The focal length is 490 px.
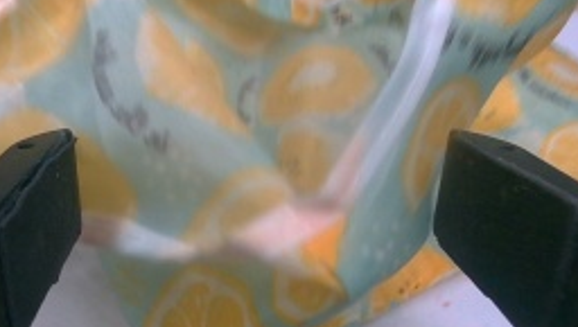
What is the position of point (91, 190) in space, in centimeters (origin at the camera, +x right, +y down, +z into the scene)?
(-4.1, 0.6, 9.8)

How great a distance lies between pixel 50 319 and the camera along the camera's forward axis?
0.469 ft

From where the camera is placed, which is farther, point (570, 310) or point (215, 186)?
point (215, 186)

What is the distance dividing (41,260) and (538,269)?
0.08m

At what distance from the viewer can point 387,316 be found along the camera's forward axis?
178 millimetres

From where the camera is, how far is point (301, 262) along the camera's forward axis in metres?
0.10

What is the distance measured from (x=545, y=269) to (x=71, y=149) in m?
0.08

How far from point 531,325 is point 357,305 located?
0.10m

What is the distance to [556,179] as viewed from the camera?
8.2cm

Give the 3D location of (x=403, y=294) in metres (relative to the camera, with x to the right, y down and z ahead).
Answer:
(0.040, 0.047, 0.185)

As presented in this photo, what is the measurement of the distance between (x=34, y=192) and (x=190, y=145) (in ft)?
0.11

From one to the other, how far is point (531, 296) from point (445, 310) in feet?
0.36

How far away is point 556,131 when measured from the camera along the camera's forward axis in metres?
0.26

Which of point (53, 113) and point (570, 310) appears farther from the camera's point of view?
point (53, 113)

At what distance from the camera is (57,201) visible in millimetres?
82

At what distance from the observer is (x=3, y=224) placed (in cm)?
6.2

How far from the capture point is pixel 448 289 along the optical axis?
0.633 ft

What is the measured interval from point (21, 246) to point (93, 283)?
0.09m

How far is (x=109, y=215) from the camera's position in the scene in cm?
10.0

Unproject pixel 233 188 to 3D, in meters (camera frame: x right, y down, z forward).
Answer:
(-0.011, 0.005, 0.096)
